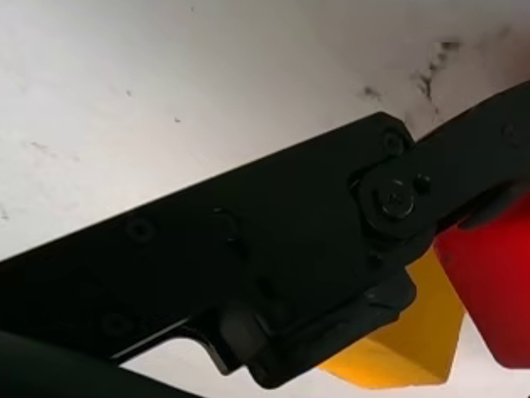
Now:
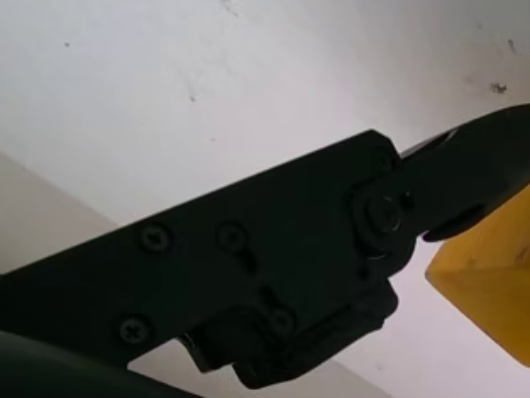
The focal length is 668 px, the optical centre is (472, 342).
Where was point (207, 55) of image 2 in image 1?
[30, 183]
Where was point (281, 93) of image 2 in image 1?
[111, 207]
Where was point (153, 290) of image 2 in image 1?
on the gripper
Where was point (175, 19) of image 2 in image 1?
out of view
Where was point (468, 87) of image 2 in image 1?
hidden
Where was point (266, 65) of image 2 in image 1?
[94, 188]
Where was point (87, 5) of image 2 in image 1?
out of view
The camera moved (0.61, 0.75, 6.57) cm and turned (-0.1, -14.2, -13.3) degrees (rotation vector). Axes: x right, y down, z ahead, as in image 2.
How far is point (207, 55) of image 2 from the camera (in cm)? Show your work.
Match in image 1: (30, 183)
Lens distortion: too large to triangulate
Depth ≈ 25.0 cm
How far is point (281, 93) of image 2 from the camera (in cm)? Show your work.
Match in image 1: (111, 207)
Lens distortion: small
Without the rotation = (111, 207) rotated by (0.1, 14.2, 13.3) degrees = (338, 163)
Disparity in y = 163 - 93 = 70 px
Pixels from centre = 163 - 342 = -179 px
Depth = (focal length · move down - pixels from centre · move ahead) / disparity = (668 · 0.75 - (-179) · 6.57) / 70 = (501 - (-1176.03)) / 70 = 1677.03 / 70 = 24.0 cm
